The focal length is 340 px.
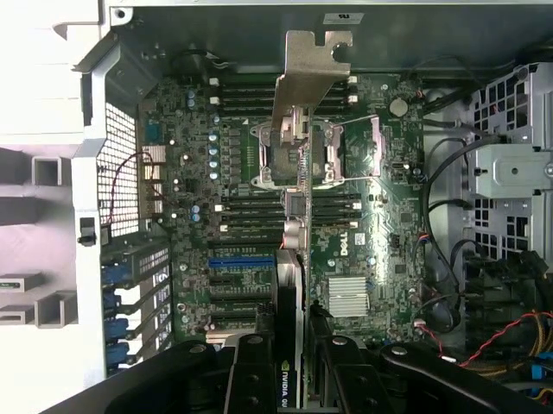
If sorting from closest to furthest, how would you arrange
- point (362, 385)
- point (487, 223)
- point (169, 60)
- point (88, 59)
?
point (362, 385)
point (88, 59)
point (169, 60)
point (487, 223)

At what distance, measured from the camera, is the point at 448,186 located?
397mm

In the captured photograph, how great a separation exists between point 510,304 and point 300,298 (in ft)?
0.908

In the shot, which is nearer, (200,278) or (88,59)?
(88,59)

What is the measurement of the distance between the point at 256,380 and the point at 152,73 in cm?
30.0

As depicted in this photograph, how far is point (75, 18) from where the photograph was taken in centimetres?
22.1

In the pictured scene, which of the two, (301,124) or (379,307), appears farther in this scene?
(379,307)

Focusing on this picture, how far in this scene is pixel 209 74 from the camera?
1.197 ft

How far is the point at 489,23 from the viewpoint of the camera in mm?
271

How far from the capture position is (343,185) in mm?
378

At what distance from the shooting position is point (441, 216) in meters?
0.396

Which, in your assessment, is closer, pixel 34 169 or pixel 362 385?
pixel 362 385

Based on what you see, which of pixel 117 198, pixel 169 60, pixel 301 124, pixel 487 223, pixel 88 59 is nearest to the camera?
pixel 301 124

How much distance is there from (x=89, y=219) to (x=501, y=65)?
16.86 inches

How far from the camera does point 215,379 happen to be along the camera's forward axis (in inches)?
3.74

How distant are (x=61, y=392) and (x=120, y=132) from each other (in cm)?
31.9

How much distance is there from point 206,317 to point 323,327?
27.9cm

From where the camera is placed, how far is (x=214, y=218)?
37.5 centimetres

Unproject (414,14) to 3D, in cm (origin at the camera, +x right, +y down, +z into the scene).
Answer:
(10.2, -14.6, 24.9)

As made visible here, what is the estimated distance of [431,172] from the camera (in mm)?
384

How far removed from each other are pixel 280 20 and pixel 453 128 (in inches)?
9.99

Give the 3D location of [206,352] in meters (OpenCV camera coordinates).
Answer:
(-0.020, 0.041, 0.097)

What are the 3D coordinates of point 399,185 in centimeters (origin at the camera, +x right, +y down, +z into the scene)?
(13.9, -2.9, 38.1)
